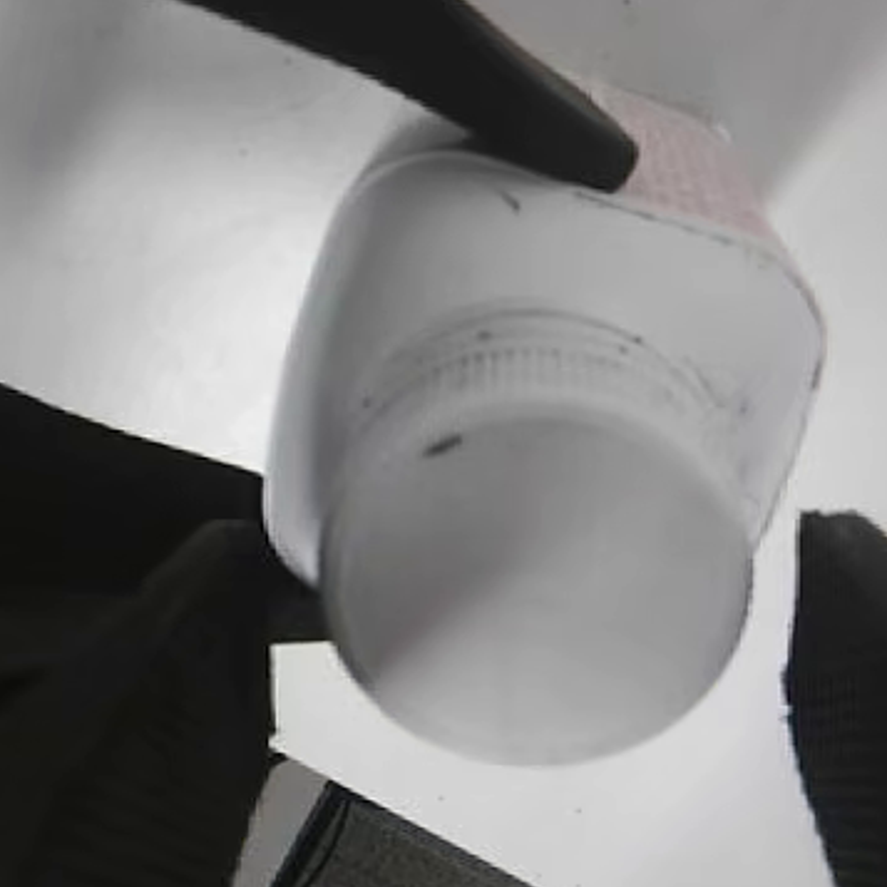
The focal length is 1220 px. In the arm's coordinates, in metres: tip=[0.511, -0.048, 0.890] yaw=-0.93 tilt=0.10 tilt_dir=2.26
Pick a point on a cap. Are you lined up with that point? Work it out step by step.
Cap: at (535, 577)
Where the gripper would land: (533, 610)
Error right in the image ≈ 0.001 m
Error up in the image ≈ 0.012 m
Image right, in the arm's axes = (cos(yaw), sin(yaw)) = (cos(-0.93), sin(-0.93)) = (0.598, -0.802)
Image up, in the arm's axes = (-sin(yaw), cos(yaw)) = (0.802, 0.598)
Move = error right × image right + error up × image up = 0.001 × (0.598, -0.802) + 0.012 × (0.802, 0.598) = (0.010, 0.006) m
New position = tip + move = (0.511, -0.048) + (0.010, 0.006) = (0.521, -0.042) m
Length of the move = √(0.010² + 0.006²) = 0.012 m
Lined up (within 0.02 m)? 0.012 < 0.02, so yes
